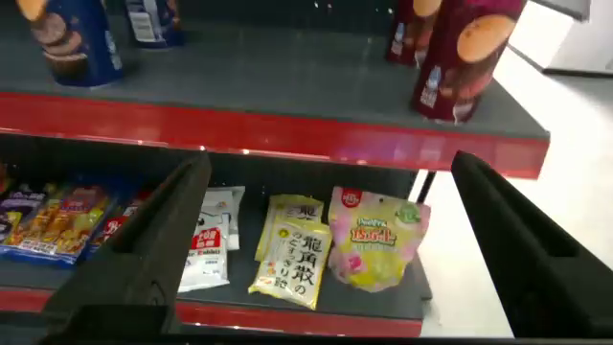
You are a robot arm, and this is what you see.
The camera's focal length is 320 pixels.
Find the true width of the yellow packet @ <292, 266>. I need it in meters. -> About 0.123 meters.
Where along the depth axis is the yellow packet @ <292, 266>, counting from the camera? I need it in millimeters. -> About 641 millimeters.
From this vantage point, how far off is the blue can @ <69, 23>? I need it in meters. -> About 0.272 meters.
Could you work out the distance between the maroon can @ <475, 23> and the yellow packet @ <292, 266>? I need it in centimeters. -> About 52.3 centimeters.
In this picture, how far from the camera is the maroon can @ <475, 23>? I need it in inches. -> About 9.9 inches.
